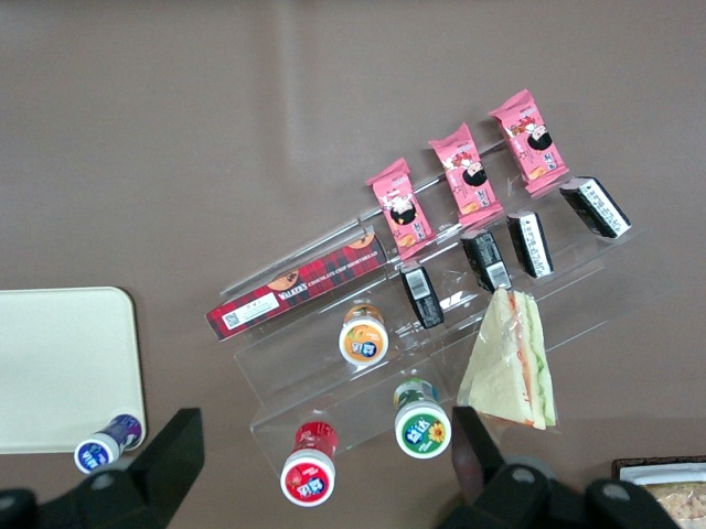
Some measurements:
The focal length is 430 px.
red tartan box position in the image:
298,291
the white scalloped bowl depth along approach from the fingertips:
can't see any white scalloped bowl
